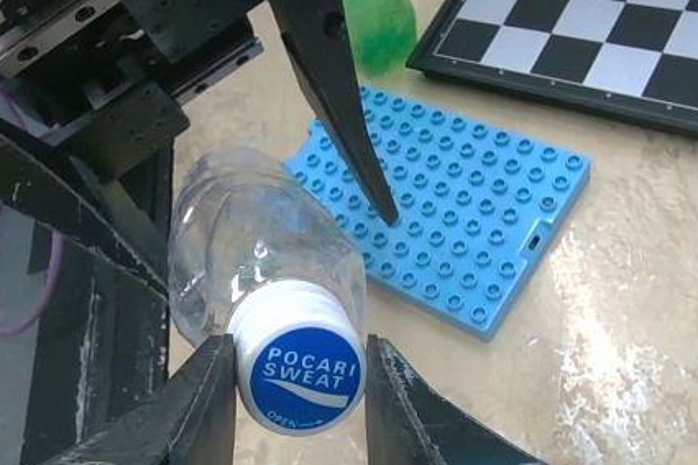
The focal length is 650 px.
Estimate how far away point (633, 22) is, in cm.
41.1
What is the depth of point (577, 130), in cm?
41.5
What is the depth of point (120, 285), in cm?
48.4
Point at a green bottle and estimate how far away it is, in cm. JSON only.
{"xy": [381, 18], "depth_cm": 44.9}
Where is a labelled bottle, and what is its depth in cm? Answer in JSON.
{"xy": [227, 288], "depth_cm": 17.4}
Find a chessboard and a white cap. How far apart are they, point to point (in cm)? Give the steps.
Chessboard: pixel (669, 17), depth ≈ 40.4 cm
White cap: pixel (301, 354), depth ≈ 13.8 cm
Gap in the image plane ≈ 29.1 cm
Depth gap = 40.4 - 13.8 = 26.6 cm
Straight-line distance = sqrt(gap in the image plane^2 + depth gap^2) = sqrt(29.1^2 + 26.6^2) = 39.4 cm
